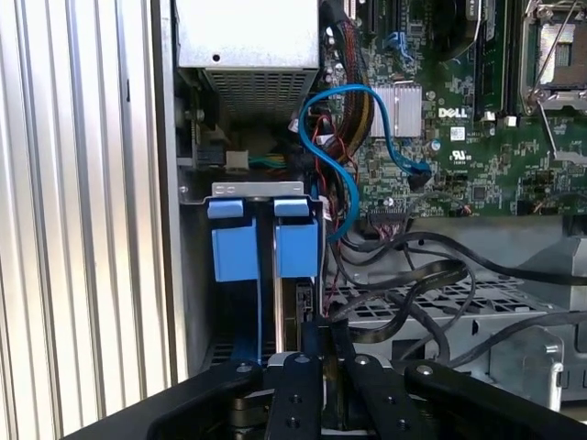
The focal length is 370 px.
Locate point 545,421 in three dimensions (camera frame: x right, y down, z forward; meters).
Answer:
(0.054, 0.042, 0.077)

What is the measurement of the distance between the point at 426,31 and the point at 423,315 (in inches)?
9.34

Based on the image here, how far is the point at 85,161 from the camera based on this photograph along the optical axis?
0.308m

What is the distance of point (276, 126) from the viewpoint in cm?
30.1

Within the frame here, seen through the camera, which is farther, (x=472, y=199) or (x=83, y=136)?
(x=472, y=199)

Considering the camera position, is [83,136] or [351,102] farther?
[83,136]

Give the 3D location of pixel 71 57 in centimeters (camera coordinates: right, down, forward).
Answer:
(-18.4, -14.0, 30.0)

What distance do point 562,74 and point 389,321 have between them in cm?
27.7

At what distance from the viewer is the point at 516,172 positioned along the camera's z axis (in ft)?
1.089

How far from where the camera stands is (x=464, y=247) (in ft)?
1.118

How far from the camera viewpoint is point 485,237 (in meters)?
0.349

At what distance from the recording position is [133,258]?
0.320 metres

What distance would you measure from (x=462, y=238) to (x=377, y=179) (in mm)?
107

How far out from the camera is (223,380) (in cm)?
9.7

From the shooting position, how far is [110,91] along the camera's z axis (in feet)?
1.005

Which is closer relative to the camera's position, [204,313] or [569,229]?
[204,313]

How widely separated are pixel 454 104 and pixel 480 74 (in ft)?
0.102

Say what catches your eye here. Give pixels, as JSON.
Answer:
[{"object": "blue wire", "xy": [352, 195]}]
